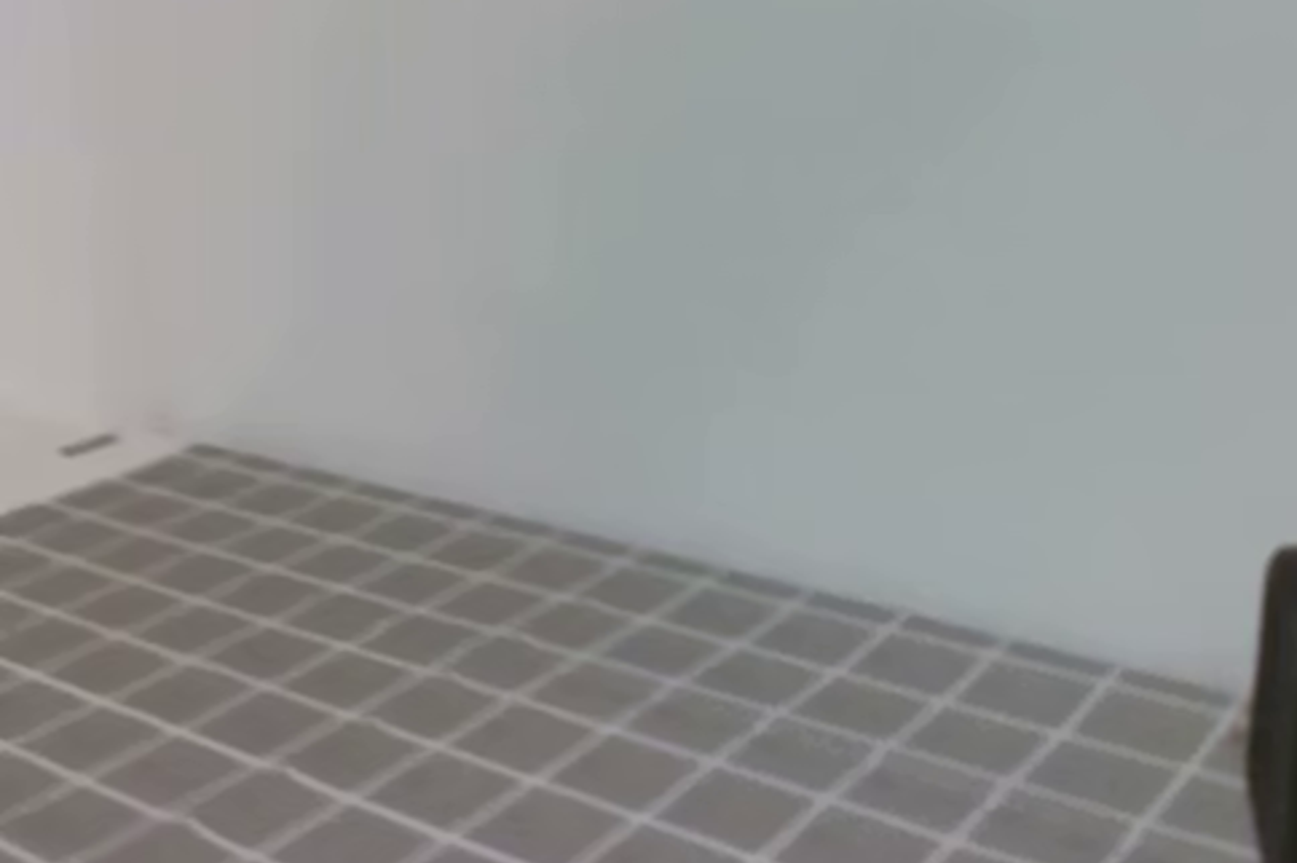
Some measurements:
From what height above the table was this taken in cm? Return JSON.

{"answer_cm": 29.4}

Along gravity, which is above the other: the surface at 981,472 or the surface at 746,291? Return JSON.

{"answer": "surface at 746,291"}

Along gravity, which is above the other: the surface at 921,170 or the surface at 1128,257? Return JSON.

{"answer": "surface at 921,170"}

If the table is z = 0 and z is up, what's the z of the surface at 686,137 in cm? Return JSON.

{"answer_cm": 19.2}

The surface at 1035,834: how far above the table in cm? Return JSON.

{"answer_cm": 0.0}

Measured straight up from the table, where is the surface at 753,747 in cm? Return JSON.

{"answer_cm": 0.0}

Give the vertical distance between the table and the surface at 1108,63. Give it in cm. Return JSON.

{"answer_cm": 22.9}

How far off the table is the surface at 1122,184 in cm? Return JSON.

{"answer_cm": 18.6}

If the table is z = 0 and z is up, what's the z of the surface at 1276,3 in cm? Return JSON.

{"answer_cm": 25.0}

